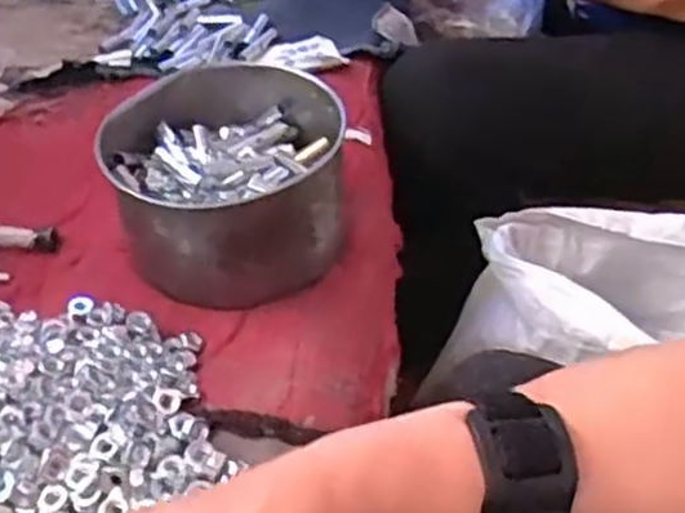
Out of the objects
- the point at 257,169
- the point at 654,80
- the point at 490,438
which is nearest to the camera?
the point at 490,438

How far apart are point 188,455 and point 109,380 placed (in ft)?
0.203

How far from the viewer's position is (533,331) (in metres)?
0.558

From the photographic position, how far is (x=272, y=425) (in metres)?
0.418

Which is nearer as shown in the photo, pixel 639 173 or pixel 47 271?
pixel 47 271

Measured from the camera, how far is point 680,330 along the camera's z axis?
2.335 ft

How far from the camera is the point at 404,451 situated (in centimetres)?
31.0

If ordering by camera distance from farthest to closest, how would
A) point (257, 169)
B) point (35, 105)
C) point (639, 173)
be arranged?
point (639, 173) > point (35, 105) > point (257, 169)

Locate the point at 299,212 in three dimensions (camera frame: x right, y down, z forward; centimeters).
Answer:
(-2.3, -2.5, 48.2)

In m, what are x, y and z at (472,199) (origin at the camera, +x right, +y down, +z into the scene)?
(0.128, -0.057, 0.868)

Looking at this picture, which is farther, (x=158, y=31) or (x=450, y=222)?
(x=450, y=222)

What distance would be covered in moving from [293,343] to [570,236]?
0.960 feet

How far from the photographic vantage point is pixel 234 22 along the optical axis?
0.738 metres

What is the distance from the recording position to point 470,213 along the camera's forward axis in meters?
0.881

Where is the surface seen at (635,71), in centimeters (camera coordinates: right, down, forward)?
(25.6, -16.2, 77.4)

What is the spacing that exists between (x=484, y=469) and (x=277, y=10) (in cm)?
53.7

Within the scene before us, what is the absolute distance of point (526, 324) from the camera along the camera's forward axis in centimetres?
56.0

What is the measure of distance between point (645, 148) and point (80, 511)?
0.623 m

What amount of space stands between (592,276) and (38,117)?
45.5 cm

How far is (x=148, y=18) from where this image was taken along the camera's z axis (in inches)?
30.54

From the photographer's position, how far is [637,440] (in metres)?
0.330

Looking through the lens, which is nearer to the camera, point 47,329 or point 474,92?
point 47,329

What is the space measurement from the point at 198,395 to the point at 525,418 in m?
0.185
